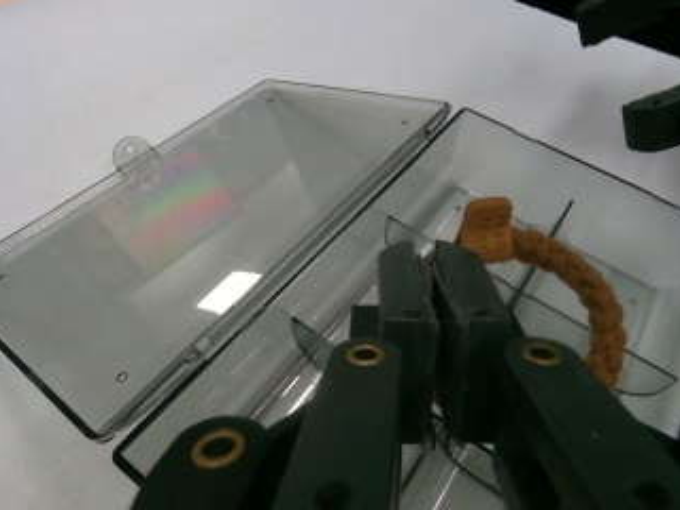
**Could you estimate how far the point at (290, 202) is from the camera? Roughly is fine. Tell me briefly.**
The point at (290, 202) is at a depth of 0.22 meters.

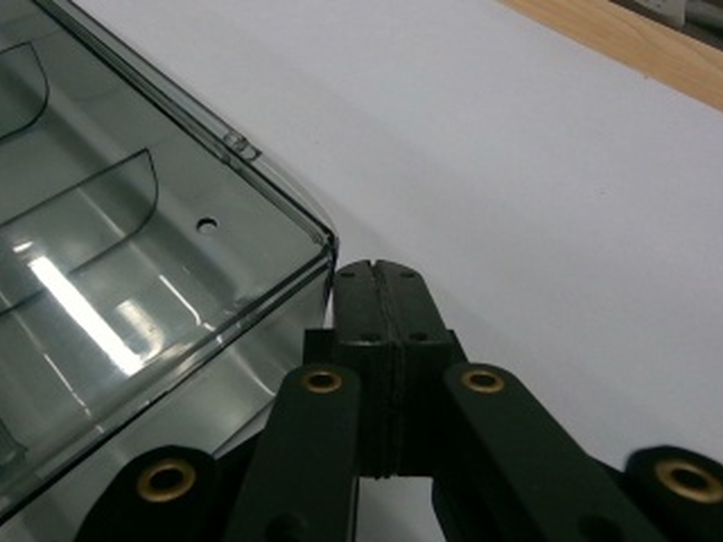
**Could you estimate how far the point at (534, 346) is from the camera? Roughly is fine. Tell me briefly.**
The point at (534, 346) is at a depth of 0.13 meters.

